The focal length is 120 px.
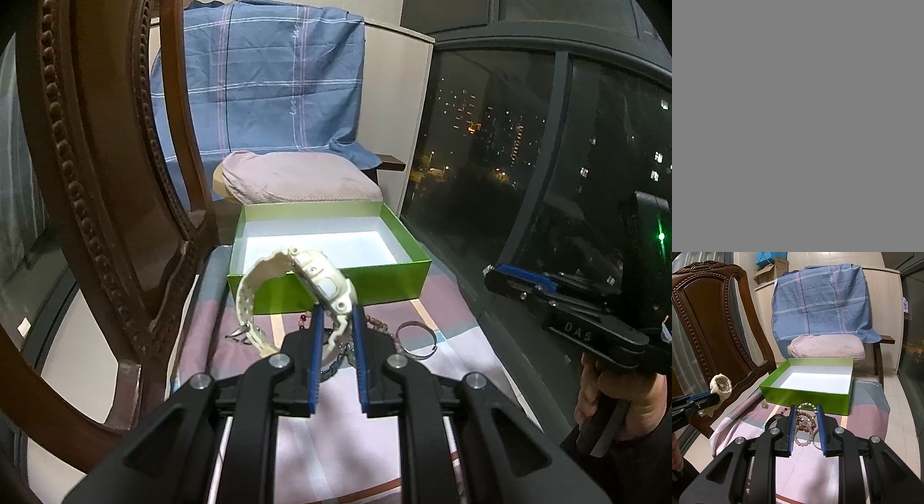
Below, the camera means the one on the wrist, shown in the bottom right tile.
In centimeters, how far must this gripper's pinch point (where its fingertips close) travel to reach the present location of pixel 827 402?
16.7

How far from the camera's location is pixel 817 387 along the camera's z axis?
1.359ft

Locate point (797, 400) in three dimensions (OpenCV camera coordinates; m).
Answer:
(-0.001, 0.063, 0.327)

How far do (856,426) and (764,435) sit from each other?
24.7 cm

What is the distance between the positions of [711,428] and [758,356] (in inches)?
46.22

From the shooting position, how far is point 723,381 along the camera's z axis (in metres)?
0.179

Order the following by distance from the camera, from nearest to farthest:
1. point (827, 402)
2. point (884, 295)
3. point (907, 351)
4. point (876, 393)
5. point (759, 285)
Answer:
point (827, 402), point (876, 393), point (884, 295), point (907, 351), point (759, 285)

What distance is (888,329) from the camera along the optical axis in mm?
795

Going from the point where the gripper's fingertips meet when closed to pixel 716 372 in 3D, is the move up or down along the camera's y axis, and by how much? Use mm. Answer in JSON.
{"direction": "up", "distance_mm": 53}

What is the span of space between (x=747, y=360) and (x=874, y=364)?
3.776 feet

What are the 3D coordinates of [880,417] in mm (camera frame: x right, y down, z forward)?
(216, 105, 247)

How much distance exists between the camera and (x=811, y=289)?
0.868m

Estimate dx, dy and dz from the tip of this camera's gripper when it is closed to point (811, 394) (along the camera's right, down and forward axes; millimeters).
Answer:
(21, 4, 162)

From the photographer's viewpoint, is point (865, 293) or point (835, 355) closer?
point (835, 355)

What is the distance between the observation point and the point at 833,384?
0.403 m

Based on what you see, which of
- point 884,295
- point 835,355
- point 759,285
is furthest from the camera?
point 759,285

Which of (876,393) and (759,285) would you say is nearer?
(876,393)

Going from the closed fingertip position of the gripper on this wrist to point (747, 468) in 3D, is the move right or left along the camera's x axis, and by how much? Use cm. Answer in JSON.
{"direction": "left", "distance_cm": 4.6}

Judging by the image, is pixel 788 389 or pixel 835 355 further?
pixel 835 355

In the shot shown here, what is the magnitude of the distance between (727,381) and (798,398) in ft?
0.628

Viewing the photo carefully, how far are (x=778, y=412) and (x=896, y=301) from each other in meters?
1.239

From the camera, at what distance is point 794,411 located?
11.3 cm

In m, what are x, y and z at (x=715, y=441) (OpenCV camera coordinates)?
(-0.242, 0.181, 0.247)

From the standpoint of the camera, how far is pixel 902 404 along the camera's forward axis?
0.671 m

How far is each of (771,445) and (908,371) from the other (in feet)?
4.025

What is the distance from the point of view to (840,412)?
283 millimetres

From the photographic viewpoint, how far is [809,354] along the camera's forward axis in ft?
1.681
